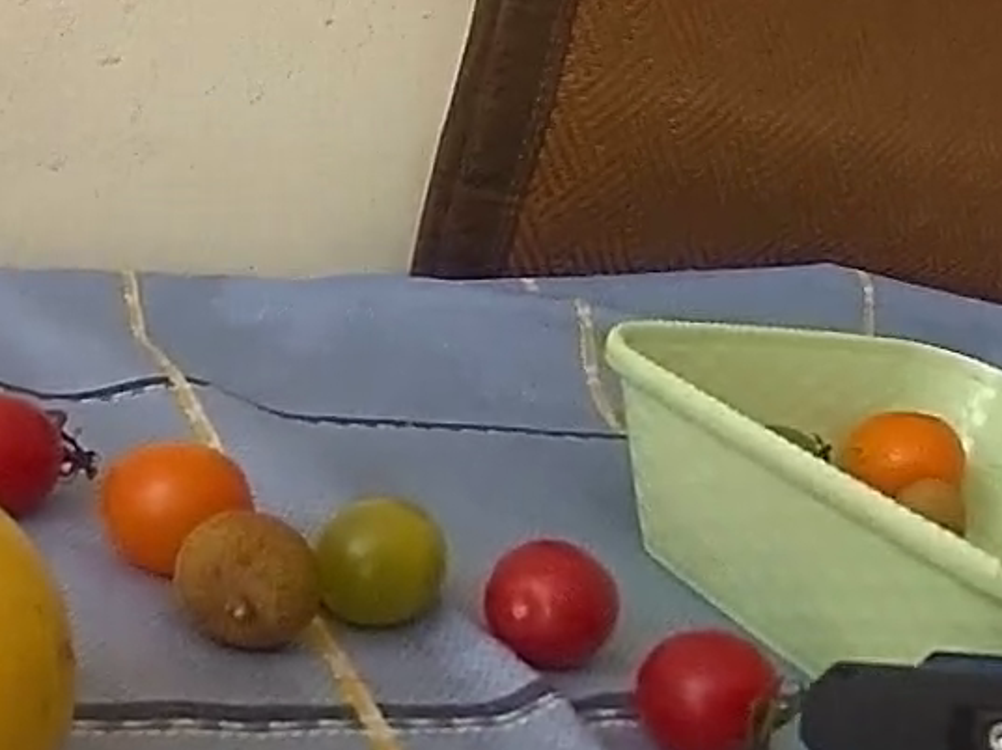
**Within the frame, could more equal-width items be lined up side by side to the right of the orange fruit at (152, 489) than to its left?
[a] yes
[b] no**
a

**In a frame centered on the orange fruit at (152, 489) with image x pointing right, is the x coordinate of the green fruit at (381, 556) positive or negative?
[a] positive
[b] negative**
a

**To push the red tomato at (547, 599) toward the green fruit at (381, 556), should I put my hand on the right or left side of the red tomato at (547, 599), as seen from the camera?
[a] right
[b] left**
a

